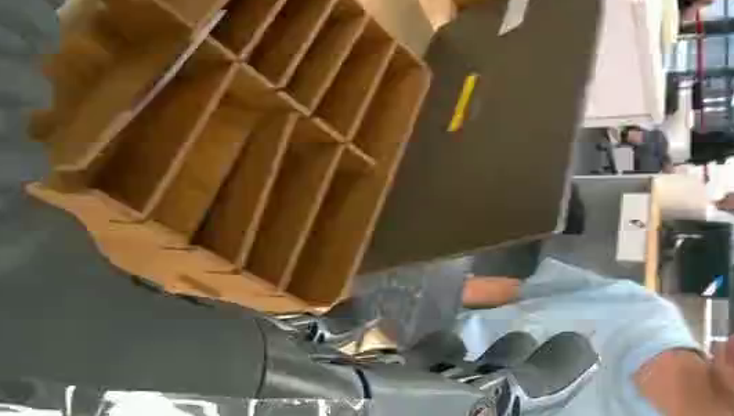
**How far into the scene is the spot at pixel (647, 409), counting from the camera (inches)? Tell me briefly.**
Roughly 35 inches from the viewpoint.

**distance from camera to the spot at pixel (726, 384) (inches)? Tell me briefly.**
32 inches or so.

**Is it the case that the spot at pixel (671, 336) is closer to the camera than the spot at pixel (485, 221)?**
No.

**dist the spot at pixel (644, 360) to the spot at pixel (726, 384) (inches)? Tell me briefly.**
roughly 5 inches

